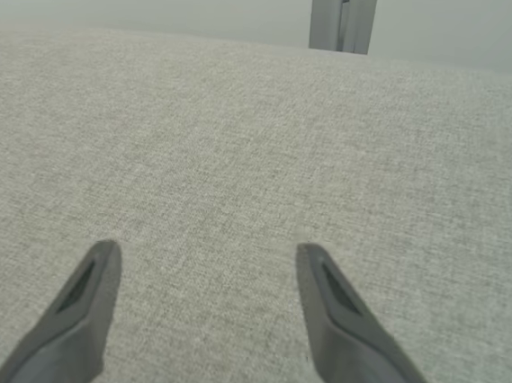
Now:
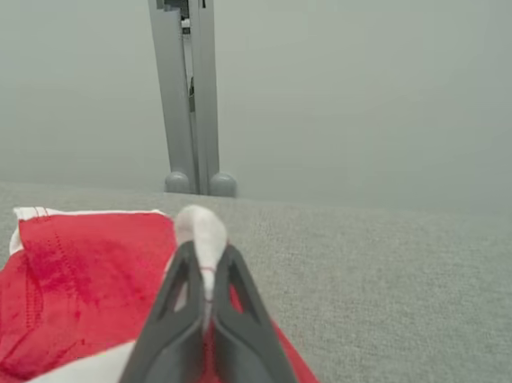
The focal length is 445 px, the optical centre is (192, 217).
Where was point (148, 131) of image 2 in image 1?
[291, 1]
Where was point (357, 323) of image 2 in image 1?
out of view
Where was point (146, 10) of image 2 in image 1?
out of view
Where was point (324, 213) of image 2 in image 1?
out of view
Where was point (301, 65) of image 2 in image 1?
out of view
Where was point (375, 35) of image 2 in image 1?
out of view
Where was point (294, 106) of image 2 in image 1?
out of view
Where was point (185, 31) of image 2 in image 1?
out of view
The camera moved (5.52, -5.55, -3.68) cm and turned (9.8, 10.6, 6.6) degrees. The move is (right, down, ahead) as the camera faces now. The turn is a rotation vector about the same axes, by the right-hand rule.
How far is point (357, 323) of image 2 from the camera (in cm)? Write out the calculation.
In image 1: out of view, so can't triangulate
Estimated depth: about 22.8 cm
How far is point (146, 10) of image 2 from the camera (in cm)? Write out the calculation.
In image 1: out of view, so can't triangulate
Estimated depth: about 55.8 cm
